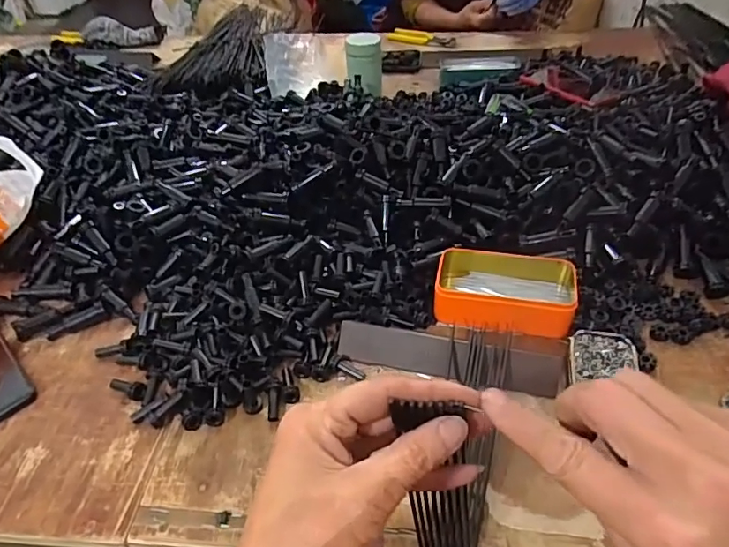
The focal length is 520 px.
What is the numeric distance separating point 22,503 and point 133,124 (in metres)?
0.57

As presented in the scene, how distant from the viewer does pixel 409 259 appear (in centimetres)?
58.7

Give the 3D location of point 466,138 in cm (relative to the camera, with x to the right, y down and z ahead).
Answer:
(14.0, -18.5, 71.2)

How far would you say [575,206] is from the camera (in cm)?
60.8

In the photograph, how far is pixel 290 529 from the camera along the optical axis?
0.21 metres

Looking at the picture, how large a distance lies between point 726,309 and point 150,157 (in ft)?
2.40

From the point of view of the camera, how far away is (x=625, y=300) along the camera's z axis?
0.55 meters

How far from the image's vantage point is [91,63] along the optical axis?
3.299ft

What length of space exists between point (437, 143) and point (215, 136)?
0.32 metres

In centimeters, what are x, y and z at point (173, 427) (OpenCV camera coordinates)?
(-18.0, 14.5, 48.6)

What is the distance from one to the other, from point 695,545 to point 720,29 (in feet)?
4.01

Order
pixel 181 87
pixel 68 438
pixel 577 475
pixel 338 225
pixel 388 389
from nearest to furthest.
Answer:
pixel 577 475
pixel 388 389
pixel 68 438
pixel 338 225
pixel 181 87

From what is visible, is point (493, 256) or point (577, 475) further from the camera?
point (493, 256)

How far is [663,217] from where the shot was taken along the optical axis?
600 mm

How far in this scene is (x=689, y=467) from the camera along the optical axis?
0.588 ft

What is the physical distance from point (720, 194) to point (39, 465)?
77.0 cm

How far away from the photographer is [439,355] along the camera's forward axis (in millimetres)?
516

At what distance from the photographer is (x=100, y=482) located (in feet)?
1.47

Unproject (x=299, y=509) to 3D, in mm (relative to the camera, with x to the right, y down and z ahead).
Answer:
(-27, 100, 218)

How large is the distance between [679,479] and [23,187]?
718 millimetres

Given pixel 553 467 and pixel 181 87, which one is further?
pixel 181 87

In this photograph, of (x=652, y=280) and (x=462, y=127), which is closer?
(x=652, y=280)

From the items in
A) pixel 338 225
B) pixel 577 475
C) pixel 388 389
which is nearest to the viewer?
pixel 577 475
